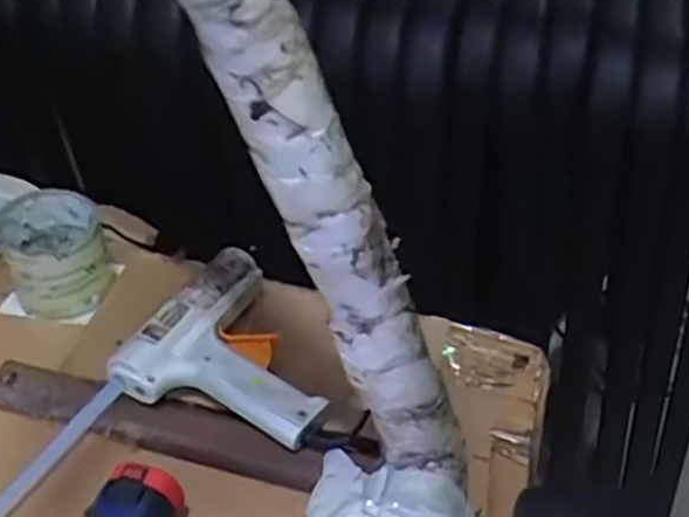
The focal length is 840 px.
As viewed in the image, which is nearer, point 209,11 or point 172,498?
point 209,11

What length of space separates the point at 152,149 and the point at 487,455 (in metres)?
0.64

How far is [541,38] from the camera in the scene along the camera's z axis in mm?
1063

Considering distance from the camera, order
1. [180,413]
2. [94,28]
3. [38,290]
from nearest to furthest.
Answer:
[180,413] < [38,290] < [94,28]

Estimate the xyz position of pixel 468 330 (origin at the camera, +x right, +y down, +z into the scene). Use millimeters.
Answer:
(115, 67, 777)

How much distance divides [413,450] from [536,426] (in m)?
0.14

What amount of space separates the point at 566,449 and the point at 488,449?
128.0cm

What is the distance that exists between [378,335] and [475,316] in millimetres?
1473

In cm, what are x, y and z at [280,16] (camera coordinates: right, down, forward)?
(-3.2, -12.0, 42.6)

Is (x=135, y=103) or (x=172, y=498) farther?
(x=135, y=103)

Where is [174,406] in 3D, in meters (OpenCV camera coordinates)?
(-0.136, 0.119, 0.681)

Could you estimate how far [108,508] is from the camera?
57.2 cm

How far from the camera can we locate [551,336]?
1.97m

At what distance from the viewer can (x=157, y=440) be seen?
661mm

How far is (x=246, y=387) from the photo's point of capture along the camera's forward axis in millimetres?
659

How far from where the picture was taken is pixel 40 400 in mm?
682

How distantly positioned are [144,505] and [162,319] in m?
0.17

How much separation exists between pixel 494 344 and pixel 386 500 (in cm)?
24.1

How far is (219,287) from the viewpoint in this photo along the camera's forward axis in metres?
0.75

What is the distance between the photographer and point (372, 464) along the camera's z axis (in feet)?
2.05

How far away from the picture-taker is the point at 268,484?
2.104 feet

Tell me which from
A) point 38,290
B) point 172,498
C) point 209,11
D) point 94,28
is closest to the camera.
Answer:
point 209,11

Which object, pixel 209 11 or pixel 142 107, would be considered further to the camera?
pixel 142 107
